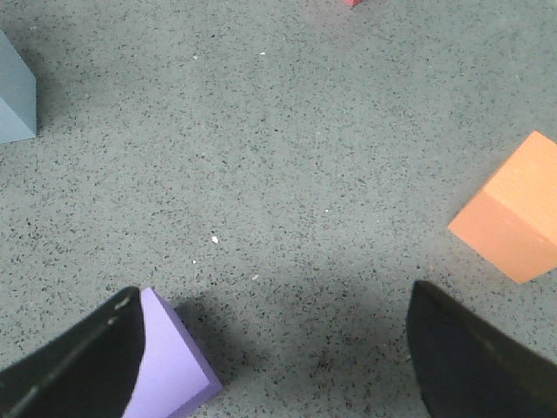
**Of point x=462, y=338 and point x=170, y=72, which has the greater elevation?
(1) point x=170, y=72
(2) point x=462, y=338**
2

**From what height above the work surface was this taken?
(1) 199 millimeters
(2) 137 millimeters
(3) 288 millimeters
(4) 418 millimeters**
3

